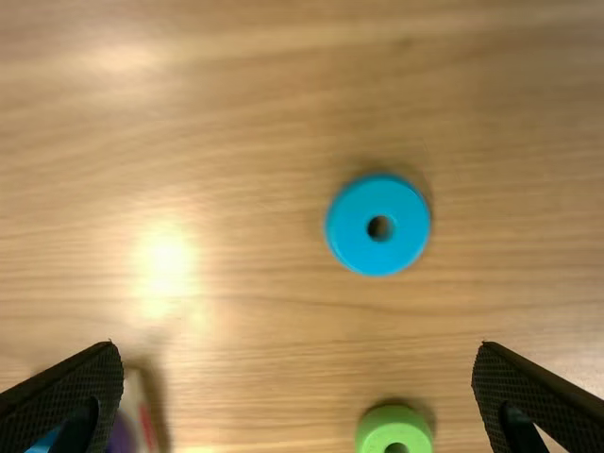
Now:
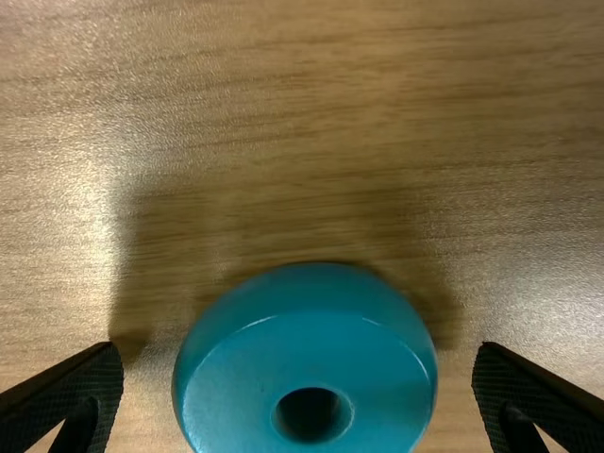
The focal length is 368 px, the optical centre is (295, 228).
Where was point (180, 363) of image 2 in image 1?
[330, 209]
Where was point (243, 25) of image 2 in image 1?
[355, 92]
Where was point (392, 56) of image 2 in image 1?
[403, 100]
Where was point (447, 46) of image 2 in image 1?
[421, 96]
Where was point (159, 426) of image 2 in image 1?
[307, 261]
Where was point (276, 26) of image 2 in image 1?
[365, 92]
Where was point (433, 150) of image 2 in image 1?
[420, 131]
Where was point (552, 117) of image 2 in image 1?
[461, 118]
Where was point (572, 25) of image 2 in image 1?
[461, 89]
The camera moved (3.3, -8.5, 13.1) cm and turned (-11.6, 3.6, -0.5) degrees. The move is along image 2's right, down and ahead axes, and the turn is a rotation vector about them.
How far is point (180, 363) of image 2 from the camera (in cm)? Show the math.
Match in image 1: (330, 209)
Lens distortion: small
Without the rotation = (330, 209) rotated by (11.6, -3.6, 0.5) degrees = (308, 133)
Shift in y = 133 − 363 = -230 px
Pixels from centre = 133 − 228 = -95 px
Depth = (focal length × move down − pixels from centre × move ahead) ÷ shift = (368 × (-8.5) − (-95) × 13.1) ÷ (-230) = (-3128 − (-1244.5)) ÷ (-230) = -1883.5 ÷ (-230) = 8.2 cm
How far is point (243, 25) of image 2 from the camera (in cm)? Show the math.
Match in image 1: (355, 92)
Lens distortion: small
Without the rotation = (355, 92) rotated by (11.6, -3.6, 0.5) degrees = (338, 1)
Shift in x = 338 − 243 = 95 px
Pixels from centre = 338 − 295 = 43 px
Depth = (focal length × move right − pixels from centre × move ahead) ÷ shift = (368 × 3.3 − 43 × 13.1) ÷ 95 = (1214.4 − 563.3) ÷ 95 = 651.1 ÷ 95 = 6.9 cm
